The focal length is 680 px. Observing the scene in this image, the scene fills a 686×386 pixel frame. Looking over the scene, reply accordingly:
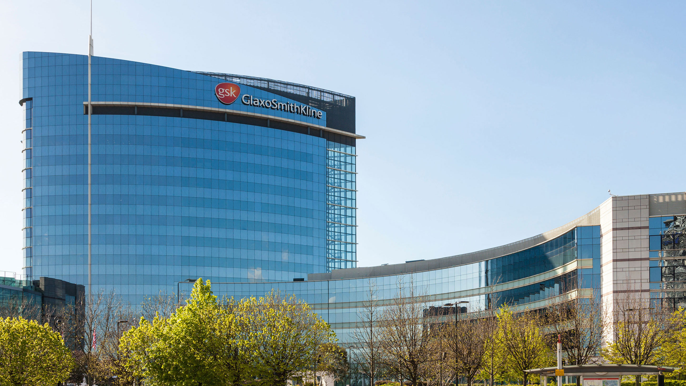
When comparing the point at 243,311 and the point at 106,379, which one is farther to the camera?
the point at 106,379

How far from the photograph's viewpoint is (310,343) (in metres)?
51.6

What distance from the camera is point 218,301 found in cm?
7619

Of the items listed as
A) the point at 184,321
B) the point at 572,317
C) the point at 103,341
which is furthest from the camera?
the point at 103,341

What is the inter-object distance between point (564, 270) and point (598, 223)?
6.69 metres

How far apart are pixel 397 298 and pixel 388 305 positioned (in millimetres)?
6566

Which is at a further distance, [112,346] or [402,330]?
[112,346]

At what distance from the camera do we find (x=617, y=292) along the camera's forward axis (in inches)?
2781

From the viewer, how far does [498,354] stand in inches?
2537

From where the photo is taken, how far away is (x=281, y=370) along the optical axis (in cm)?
5059

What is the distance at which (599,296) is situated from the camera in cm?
7306

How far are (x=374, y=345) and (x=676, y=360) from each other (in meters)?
28.3

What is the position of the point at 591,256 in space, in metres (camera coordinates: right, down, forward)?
(27.42, 6.98, 74.81)

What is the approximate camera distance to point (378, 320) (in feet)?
222

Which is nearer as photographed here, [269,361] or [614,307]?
[269,361]

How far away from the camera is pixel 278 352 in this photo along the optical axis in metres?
50.6

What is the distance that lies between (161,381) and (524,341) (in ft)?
101

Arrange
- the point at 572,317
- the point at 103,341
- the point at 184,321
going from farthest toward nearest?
the point at 103,341 → the point at 572,317 → the point at 184,321

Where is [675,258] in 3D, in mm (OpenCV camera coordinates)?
(34138, 6690, 69625)

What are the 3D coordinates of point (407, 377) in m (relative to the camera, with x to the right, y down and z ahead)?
(5.38, 15.42, 56.53)

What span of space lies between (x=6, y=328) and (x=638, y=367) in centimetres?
4575

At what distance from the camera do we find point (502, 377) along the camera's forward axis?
72250mm

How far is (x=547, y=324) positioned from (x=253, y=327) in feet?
107
